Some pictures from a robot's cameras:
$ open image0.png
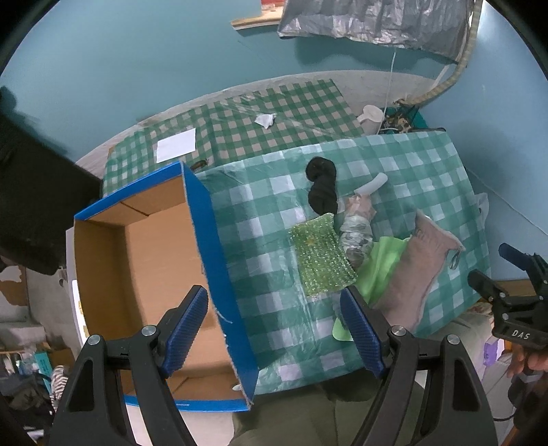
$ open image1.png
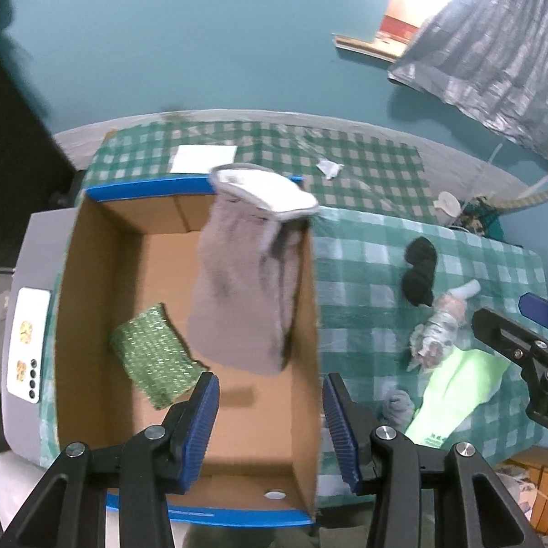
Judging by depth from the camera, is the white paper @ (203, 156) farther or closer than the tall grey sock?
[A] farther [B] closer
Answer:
[A] farther
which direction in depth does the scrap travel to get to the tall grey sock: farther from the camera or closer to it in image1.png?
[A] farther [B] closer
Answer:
[B] closer
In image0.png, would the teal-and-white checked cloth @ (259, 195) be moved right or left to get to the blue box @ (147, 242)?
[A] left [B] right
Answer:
[A] left
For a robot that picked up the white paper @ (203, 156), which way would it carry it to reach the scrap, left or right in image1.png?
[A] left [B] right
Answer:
[B] right
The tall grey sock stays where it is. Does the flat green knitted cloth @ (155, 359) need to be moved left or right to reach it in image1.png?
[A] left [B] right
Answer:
[B] right
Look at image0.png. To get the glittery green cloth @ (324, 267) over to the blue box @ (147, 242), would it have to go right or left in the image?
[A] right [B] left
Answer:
[B] left
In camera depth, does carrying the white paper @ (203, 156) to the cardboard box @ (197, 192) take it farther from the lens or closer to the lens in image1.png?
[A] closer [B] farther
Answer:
[A] closer
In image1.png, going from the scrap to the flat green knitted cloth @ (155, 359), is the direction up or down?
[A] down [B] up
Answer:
[A] down
